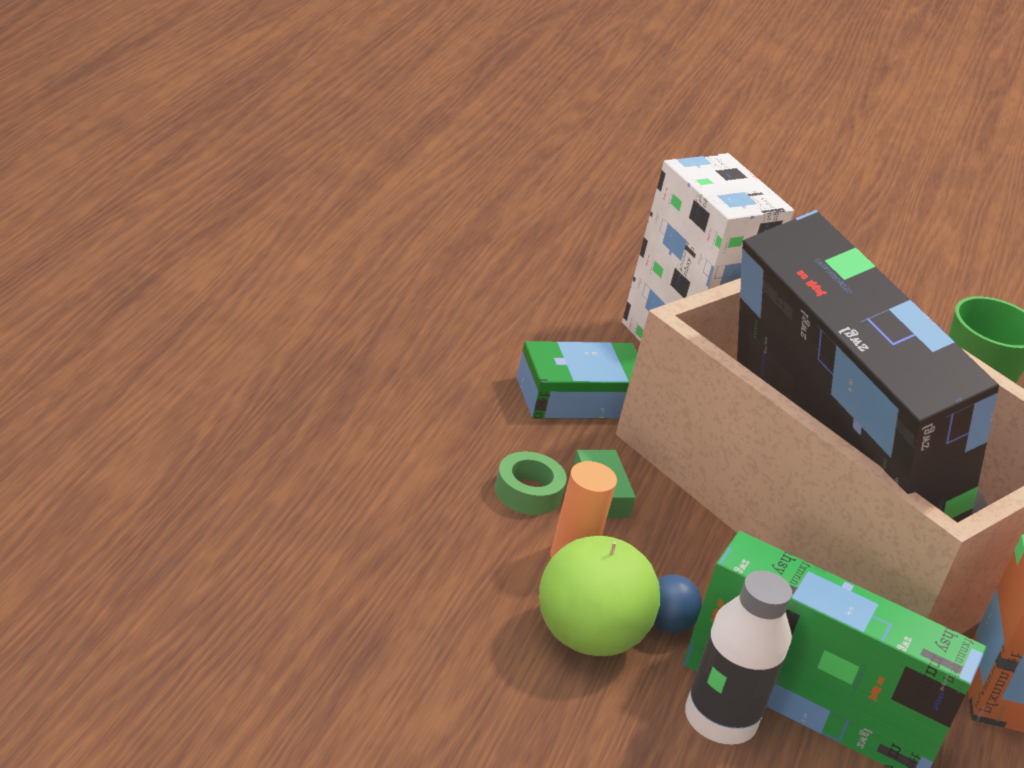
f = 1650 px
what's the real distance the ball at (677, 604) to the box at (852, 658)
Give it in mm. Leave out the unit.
128

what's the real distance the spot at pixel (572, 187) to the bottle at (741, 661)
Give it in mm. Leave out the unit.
724

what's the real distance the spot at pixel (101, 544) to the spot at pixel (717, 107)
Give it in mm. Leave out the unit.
996

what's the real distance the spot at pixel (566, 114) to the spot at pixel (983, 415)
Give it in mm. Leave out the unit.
786

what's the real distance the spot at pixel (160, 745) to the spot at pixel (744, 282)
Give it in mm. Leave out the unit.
538

